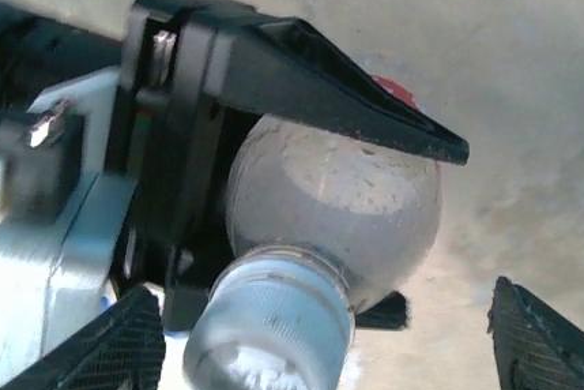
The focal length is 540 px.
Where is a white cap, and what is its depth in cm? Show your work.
Location: (270, 353)
Edge pixels: (203, 312), (338, 380)
Size in the image = √((338 − 203)² + (380 − 312)²) = 151 px
Physical size ≈ 2.9 cm
Distance = focal length × physical size ÷ size in the image = 540 × 2.9 ÷ 151 = 10.4 cm
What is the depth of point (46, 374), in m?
0.064
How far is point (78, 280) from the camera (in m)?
0.097
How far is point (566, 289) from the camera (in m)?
0.346
